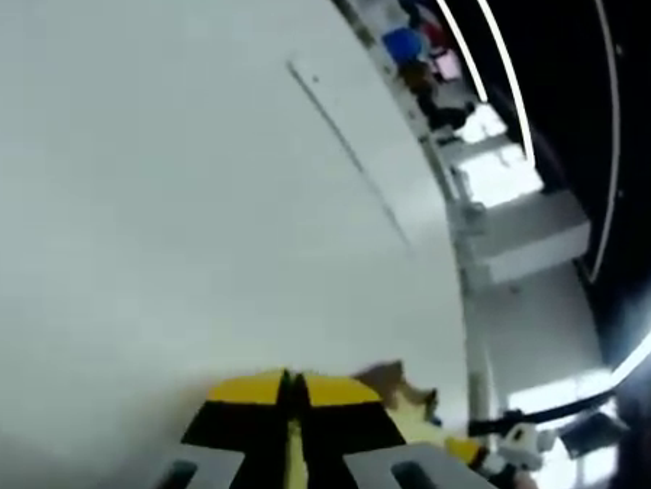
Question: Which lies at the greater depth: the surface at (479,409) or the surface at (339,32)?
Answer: surface at (479,409)

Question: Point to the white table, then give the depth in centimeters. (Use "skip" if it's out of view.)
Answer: (105,190), 7.9cm

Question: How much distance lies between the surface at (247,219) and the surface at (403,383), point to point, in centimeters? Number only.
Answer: 20.0

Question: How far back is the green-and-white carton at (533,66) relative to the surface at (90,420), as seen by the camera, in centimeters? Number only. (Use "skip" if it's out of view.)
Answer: skip

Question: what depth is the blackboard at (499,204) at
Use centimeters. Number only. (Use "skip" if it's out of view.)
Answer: skip

